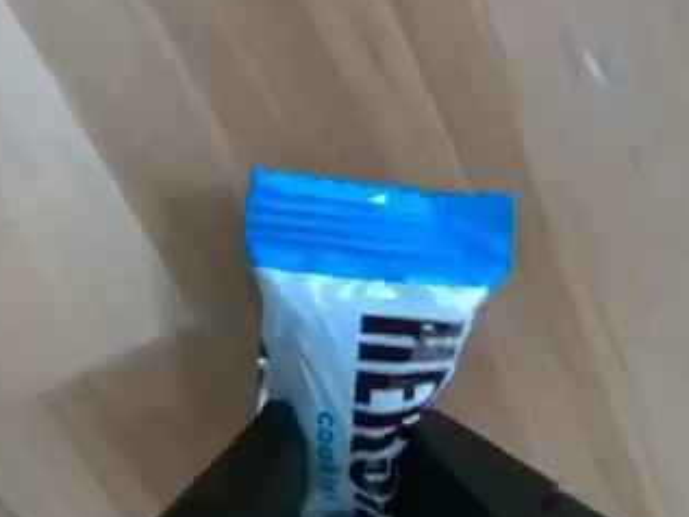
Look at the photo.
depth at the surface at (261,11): 0.091m
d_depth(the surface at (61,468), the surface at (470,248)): 0.030m
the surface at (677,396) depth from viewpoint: 0.104m
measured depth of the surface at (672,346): 0.102m
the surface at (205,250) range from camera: 0.101m
